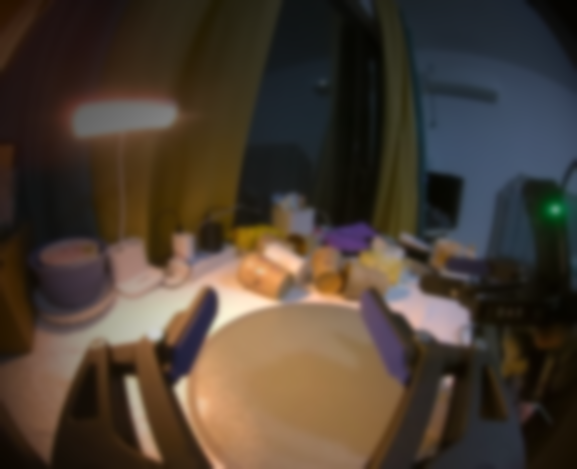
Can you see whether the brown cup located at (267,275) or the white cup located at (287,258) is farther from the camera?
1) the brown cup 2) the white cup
2
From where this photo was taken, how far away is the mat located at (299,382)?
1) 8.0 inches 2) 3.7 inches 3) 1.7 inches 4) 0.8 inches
1
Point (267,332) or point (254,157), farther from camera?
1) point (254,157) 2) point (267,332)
1
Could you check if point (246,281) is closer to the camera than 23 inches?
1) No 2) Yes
2
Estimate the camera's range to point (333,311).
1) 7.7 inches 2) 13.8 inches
2
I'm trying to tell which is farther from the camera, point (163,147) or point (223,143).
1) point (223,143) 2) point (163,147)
1
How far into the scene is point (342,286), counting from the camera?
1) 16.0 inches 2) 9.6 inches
1
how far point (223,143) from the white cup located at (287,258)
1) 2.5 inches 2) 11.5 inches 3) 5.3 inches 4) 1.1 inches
2
